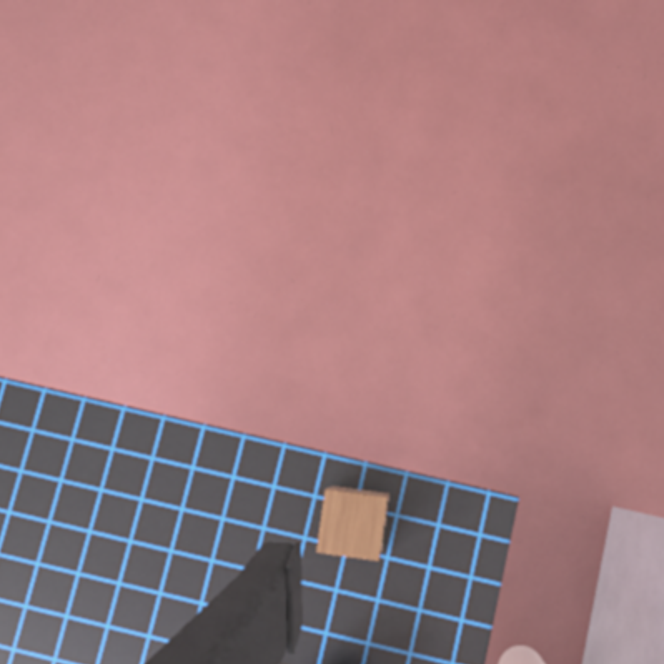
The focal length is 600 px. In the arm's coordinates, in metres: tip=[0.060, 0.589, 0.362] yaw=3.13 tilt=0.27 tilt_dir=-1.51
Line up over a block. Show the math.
Block: at (353, 523)
Going straight down, the gripper lands at: (432, 500)
Gap right in the picture ≈ -0.061 m
Gap up in the picture ≈ -0.015 m
Picture right, in the arm's axes = (cos(yaw), sin(yaw)) = (cos(3.13), sin(3.13)) = (-1.000, 0.012)
Picture up, in the arm's axes = (-sin(yaw), cos(yaw)) = (-0.012, -1.000)
Move = gap right * picture right + gap up * picture up = -0.061 * (-1.000, 0.012) + (-0.015) * (-0.012, -1.000) = (0.061, 0.014) m
Goal = tip + move = (0.060, 0.589) + (0.061, 0.014) = (0.121, 0.603) m
Length of the move = sqrt(0.061^2 + 0.014^2) = 0.063 m
Lined up already (within 0.02 m)? 0.063 >= 0.02, so no
